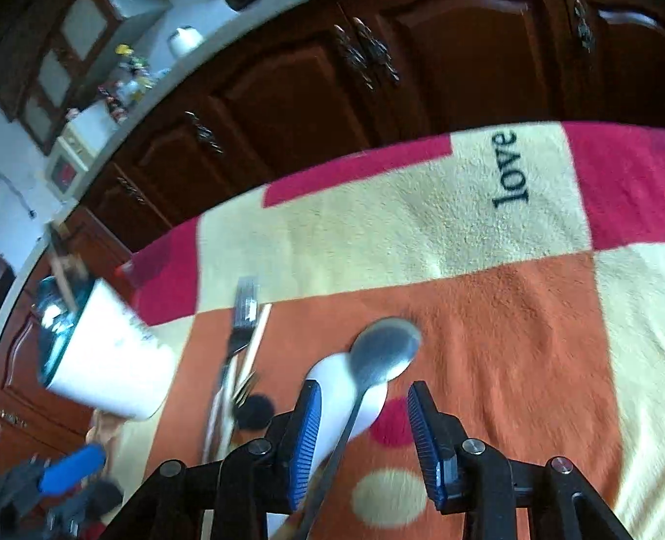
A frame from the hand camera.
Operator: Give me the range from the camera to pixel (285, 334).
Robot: 8.5 inches
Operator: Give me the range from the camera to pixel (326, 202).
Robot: 9.1 inches
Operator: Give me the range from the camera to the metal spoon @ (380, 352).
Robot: 6.5 inches
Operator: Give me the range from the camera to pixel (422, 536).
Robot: 3.7 inches
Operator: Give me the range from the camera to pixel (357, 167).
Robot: 8.7 inches
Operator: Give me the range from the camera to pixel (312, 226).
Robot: 9.4 inches
